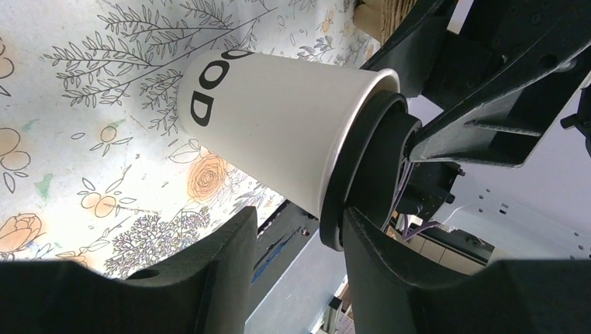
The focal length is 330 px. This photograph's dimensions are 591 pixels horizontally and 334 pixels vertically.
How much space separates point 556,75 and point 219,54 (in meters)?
0.18

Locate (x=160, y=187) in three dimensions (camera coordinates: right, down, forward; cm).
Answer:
(-8.6, 1.3, 21.4)

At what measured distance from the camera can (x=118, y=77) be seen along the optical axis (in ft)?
0.54

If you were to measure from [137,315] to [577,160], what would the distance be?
76.8 cm

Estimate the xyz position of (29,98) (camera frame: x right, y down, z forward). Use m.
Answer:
(-0.107, -0.028, 0.136)

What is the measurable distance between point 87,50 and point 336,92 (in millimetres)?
111

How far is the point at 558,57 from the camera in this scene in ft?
0.50

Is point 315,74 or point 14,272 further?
point 315,74

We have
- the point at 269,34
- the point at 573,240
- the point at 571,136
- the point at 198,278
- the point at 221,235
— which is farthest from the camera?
the point at 571,136

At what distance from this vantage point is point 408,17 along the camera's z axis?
0.21 meters

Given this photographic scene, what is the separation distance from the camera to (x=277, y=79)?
0.17 metres

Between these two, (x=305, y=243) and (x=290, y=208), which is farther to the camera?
(x=305, y=243)

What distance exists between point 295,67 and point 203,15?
2.64 inches

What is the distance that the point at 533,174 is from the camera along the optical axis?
2.135 feet

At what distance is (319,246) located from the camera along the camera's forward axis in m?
0.56

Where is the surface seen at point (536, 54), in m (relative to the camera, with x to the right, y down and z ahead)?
(0.119, -0.056, 0.159)

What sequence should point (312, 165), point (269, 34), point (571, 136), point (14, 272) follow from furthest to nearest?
point (571, 136), point (269, 34), point (312, 165), point (14, 272)

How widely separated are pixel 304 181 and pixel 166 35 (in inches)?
4.26

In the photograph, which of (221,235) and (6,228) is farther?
(6,228)

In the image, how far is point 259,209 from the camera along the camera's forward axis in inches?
13.32

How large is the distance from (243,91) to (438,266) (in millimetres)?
127

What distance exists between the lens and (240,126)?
170mm

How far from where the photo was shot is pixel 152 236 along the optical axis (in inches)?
8.81
